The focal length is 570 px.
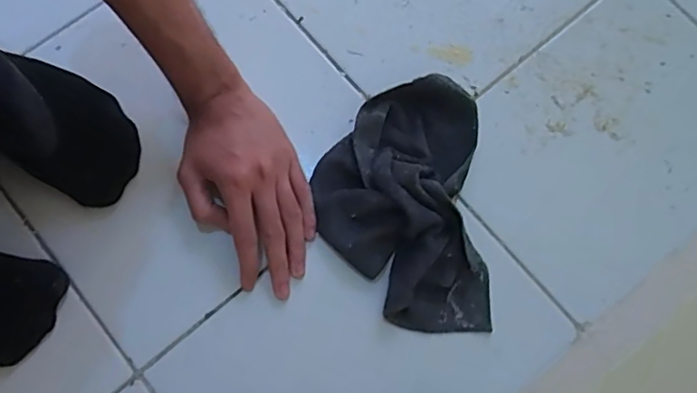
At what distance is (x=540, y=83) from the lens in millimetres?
531

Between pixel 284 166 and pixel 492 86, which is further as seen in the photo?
pixel 492 86

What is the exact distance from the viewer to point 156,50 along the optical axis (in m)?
0.436

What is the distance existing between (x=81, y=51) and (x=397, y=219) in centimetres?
33.4

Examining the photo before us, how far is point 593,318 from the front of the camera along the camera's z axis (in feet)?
1.558

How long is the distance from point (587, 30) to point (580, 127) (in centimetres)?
9.9

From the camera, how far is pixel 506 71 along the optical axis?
533 mm

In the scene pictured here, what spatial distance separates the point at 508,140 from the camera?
1.702 ft

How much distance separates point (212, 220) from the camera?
0.474 m

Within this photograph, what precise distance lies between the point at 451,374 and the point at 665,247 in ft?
0.721

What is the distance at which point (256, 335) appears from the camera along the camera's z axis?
0.472m

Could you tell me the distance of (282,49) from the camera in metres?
0.538

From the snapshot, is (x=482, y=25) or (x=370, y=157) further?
(x=482, y=25)

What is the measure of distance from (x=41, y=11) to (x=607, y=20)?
1.872ft

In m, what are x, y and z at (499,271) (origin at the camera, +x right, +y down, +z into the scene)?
(0.128, 0.063, 0.484)

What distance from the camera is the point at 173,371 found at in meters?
0.460

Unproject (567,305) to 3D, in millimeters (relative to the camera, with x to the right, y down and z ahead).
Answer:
(184, 92, 479)

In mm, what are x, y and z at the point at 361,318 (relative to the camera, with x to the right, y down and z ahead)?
(11, 101, 475)

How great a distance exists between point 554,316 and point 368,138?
0.217m

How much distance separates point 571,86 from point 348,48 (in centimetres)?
21.1

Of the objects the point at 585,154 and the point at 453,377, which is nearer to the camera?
the point at 453,377
